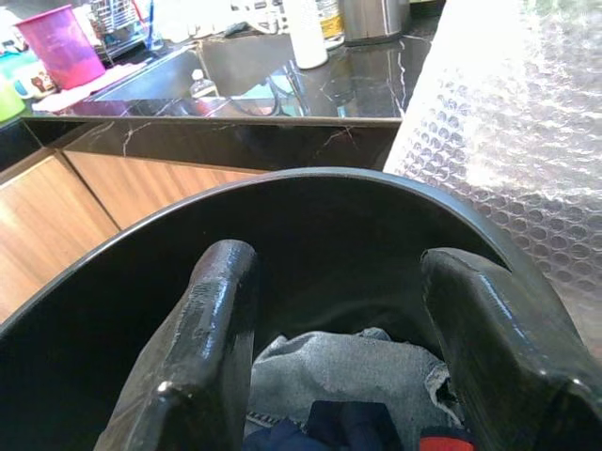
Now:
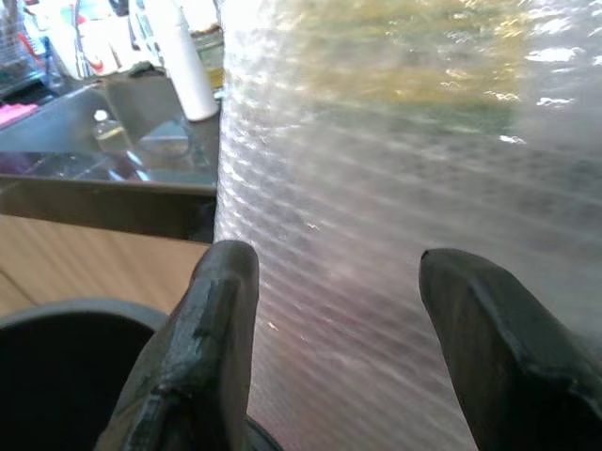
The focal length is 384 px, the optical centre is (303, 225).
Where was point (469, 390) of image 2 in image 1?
on the gripper
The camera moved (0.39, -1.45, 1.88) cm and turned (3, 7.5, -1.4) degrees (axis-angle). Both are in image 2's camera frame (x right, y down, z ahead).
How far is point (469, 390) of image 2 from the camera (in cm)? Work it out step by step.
Same point in image 1: it moves with the camera, so can't triangulate
Estimated depth ≈ 7.5 cm
